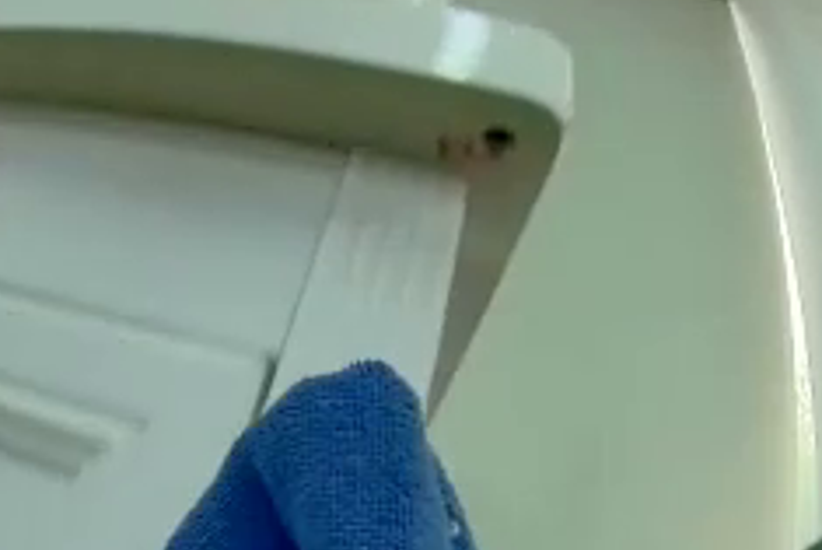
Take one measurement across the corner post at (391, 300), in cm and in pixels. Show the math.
Actual size ~ 5.1 cm
Opposite edges: (310, 273), (442, 317)
Size in pixels = sqrt((442 - 310)**2 + (317 - 273)**2) = 139 px
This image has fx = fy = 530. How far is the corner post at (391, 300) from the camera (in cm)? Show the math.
Distance from the camera = focal length * actual size / size in pixels = 530 * 5.1 / 139 = 19.4 cm
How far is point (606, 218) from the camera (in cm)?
106.3
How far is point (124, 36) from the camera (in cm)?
18.4
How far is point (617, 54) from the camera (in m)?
1.325
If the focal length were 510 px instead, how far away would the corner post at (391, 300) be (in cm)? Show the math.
Distance from the camera = focal length * actual size / size in pixels = 510 * 5.1 / 139 = 18.7 cm
